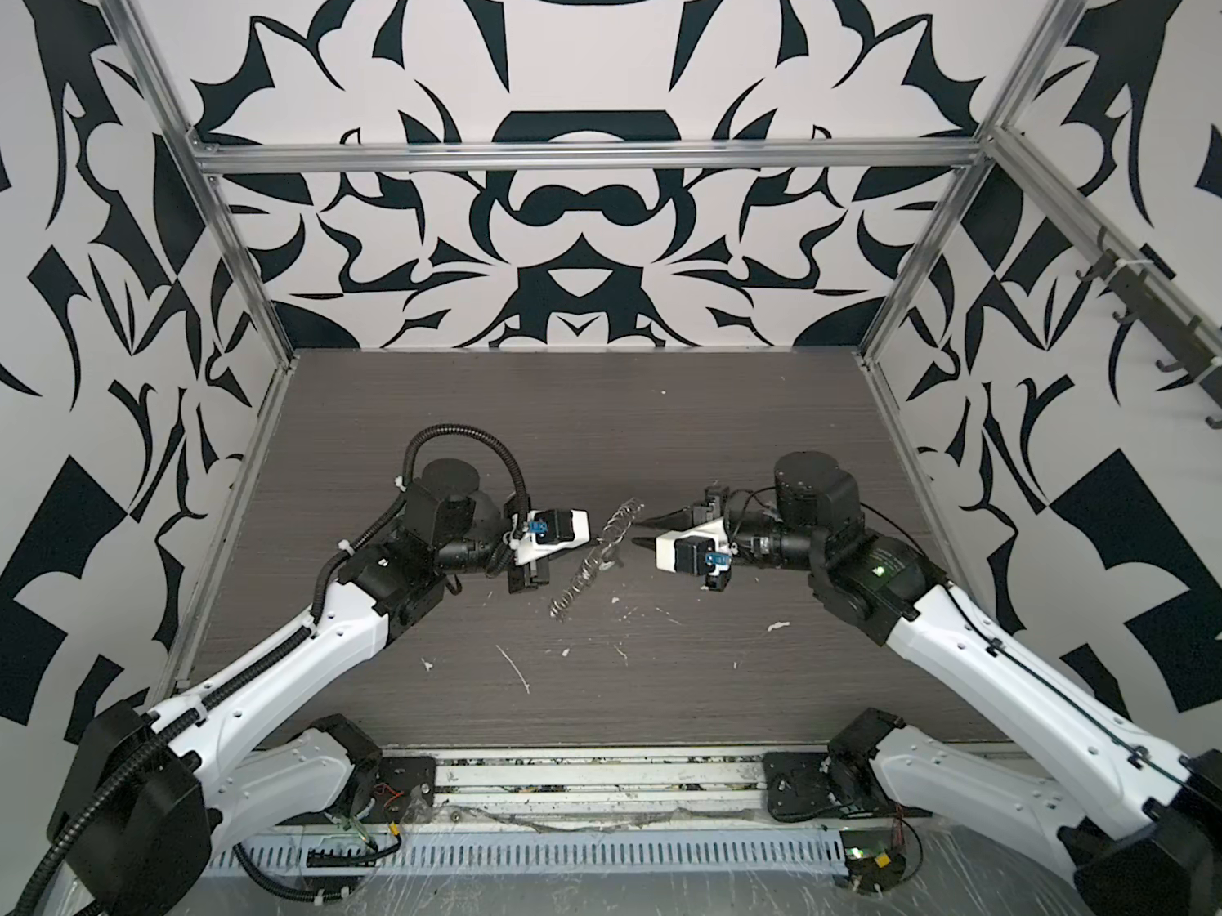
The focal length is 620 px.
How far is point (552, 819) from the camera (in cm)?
74.6
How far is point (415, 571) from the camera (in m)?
0.587
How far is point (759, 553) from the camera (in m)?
0.603
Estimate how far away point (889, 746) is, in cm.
64.3
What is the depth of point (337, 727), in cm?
67.8
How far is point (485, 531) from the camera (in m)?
0.647
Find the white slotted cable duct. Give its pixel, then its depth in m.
(538, 852), 0.717 m
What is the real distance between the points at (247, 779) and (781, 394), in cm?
102.8
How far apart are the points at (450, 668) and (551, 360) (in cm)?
62.3
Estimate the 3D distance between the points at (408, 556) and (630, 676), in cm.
40.9
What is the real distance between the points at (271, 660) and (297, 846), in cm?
40.9
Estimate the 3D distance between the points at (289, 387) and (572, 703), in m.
0.801
